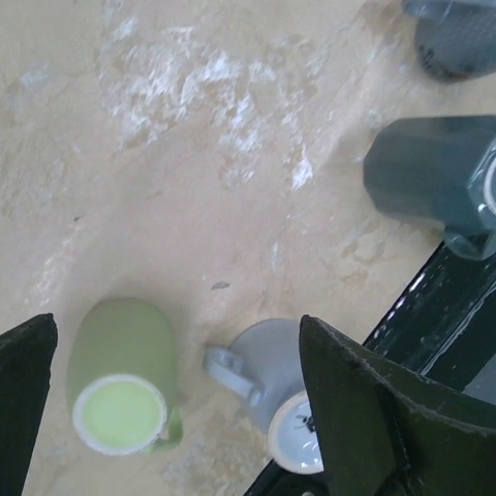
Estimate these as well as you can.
1. Suppose the arm on whichever side of the frame is closer handles the green mug at (122, 384). Is that the left-side arm?
Yes
2. Looking from the bottom of the picture upward, is the green mug at (122, 384) seen later than the grey mug at (478, 35)?
No
3. If a person looks straight into the lens, is the green mug at (122, 384) on their left side relative to the grey mug at (478, 35)?
No
